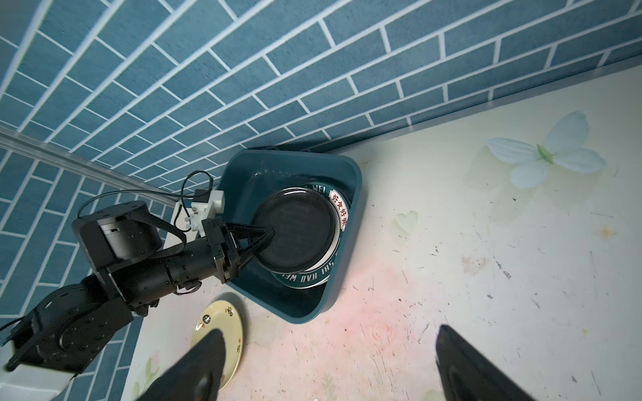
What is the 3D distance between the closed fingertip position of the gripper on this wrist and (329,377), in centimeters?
30.5

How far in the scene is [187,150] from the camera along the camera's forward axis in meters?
0.527

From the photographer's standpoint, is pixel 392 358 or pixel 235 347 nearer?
pixel 392 358

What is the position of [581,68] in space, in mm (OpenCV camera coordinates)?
(360, -182, 315)

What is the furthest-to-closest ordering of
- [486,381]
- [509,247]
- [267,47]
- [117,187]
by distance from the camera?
[117,187] → [267,47] → [509,247] → [486,381]

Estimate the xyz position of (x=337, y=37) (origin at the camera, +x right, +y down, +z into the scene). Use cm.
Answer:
(1.8, -20.3, 28.9)

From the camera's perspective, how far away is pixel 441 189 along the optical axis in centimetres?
34.5

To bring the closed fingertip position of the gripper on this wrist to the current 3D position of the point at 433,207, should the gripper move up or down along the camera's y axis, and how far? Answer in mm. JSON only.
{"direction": "up", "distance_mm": 51}

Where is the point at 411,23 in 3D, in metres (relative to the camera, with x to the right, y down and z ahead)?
(0.105, -0.207, 0.271)

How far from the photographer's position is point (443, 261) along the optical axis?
0.314 meters

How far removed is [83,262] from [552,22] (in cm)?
98.8

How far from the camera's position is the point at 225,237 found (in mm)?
319

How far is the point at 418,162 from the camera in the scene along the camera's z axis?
376 millimetres

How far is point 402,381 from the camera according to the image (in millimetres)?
292

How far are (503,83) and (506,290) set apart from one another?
28.1 cm

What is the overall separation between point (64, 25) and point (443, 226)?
56.4cm

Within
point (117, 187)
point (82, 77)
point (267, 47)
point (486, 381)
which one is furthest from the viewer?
point (117, 187)

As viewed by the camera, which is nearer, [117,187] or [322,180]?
[322,180]

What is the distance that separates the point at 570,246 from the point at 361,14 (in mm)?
347

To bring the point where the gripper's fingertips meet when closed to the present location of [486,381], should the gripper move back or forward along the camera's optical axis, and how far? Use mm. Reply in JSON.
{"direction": "back", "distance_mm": 31}

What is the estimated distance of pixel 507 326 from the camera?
26.0 centimetres

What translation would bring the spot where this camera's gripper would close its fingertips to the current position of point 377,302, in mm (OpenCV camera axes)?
(78, 82, 242)

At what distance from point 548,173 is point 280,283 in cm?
43.0

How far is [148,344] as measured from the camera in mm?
569

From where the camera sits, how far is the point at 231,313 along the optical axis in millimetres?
460

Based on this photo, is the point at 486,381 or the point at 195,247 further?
the point at 195,247

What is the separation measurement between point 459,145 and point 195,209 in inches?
16.49
